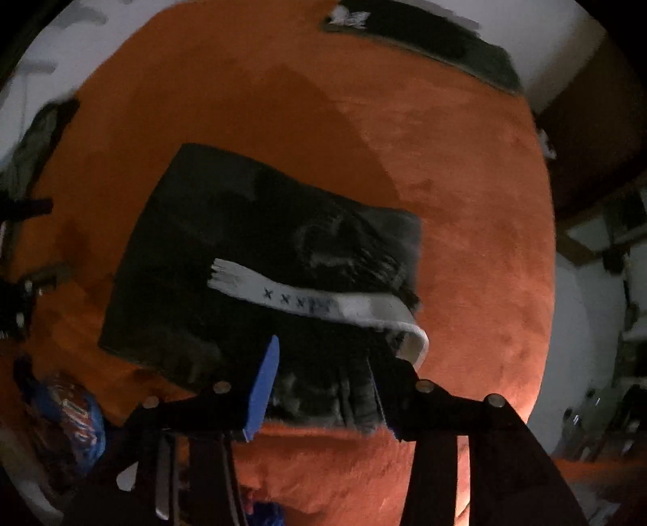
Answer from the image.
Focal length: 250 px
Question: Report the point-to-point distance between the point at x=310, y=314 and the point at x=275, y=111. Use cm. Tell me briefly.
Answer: approx 34.8 centimetres

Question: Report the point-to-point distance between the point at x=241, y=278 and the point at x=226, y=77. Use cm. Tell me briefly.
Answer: approx 46.1 centimetres

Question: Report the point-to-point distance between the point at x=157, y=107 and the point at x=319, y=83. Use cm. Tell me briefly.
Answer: approx 34.3 centimetres

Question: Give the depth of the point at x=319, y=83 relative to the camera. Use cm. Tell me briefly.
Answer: Close to 38.1 centimetres.

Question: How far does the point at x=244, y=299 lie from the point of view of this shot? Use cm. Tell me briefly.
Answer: Somewhere near 22.4 centimetres.

